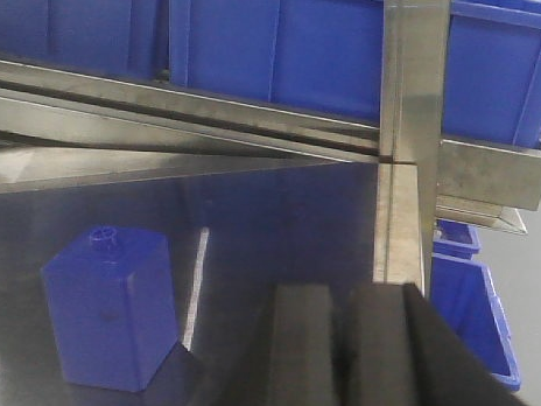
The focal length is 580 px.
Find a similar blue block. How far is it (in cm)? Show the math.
Position in the image: (107, 284)
Endpoints: (101, 226), (119, 388)
Size in the image = √((119 - 101)² + (388 - 226)²) = 163 px
Real size ≈ 8.4 cm
Distance from the camera = focal length × real size / size in the image = 580 × 8.4 / 163 = 29.9 cm
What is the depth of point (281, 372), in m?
0.087
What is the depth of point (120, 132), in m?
0.645
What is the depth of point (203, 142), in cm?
64.4
